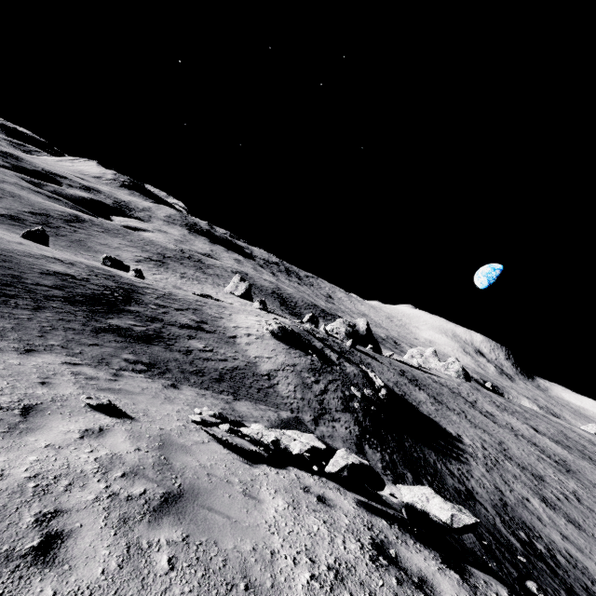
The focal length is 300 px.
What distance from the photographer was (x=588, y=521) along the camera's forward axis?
80.7 ft

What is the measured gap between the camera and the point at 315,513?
501 centimetres

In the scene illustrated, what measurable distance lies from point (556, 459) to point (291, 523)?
185 ft

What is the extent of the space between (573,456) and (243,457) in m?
69.2

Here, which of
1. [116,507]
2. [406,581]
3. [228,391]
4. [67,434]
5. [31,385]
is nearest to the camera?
[116,507]

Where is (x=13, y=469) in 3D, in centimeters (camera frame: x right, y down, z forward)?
(-335, 202, 351)

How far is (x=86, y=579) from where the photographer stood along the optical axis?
8.50ft

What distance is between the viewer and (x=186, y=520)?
148 inches

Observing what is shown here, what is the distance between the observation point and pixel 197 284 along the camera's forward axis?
6056 cm

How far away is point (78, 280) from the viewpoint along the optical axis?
54.1 feet

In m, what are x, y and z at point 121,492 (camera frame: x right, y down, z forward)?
(-2.23, 2.45, 3.77)

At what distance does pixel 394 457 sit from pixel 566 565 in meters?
10.5

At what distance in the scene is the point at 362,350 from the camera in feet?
173

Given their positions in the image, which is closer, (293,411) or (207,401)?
(207,401)

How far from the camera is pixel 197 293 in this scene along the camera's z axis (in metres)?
36.7

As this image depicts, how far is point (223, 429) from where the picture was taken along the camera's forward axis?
6.48 meters

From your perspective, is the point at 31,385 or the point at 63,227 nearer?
the point at 31,385

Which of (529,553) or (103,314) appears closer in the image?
(103,314)

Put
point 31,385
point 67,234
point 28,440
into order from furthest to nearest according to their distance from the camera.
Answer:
1. point 67,234
2. point 31,385
3. point 28,440

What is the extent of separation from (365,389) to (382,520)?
1976cm

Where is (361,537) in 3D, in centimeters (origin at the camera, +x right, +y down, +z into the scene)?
(98, 369, 459)

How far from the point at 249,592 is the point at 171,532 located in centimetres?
107

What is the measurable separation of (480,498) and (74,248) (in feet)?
197
